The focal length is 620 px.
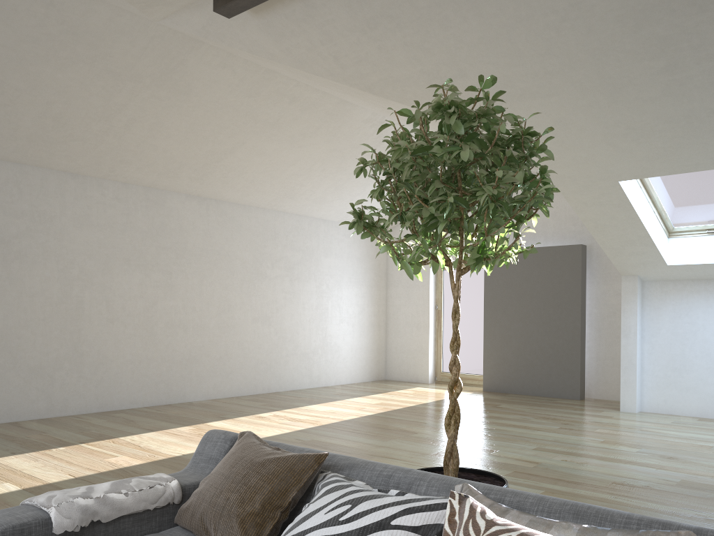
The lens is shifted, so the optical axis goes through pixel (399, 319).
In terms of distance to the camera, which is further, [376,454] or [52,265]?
[52,265]

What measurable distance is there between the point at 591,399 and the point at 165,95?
6.77 metres

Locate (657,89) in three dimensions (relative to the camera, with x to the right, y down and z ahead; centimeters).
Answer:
(195, -174, 468)

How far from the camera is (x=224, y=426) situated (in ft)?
21.2

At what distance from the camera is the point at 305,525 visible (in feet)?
5.73

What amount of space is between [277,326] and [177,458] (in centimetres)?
457

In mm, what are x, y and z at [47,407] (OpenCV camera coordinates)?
(-3924, 976, 6884)

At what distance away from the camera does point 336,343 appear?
34.4ft

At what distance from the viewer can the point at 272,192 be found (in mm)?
8862

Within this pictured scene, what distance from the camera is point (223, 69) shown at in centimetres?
615

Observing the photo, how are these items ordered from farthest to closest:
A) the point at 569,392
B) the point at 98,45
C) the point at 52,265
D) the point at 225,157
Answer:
the point at 569,392
the point at 225,157
the point at 52,265
the point at 98,45

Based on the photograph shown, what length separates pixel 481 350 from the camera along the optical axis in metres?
10.5

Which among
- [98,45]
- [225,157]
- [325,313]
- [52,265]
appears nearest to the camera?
[98,45]

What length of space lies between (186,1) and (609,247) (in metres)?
5.02

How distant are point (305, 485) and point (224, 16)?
4.15 metres

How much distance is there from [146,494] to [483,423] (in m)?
5.08

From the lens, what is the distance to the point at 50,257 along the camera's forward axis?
690 centimetres

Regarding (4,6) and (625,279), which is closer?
(4,6)

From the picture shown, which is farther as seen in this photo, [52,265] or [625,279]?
[625,279]

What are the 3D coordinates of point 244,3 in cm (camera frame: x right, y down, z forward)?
(-115, -234, 460)

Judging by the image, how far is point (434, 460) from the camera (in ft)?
16.5

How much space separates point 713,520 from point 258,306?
696 centimetres

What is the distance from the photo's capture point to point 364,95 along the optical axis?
19.4 feet
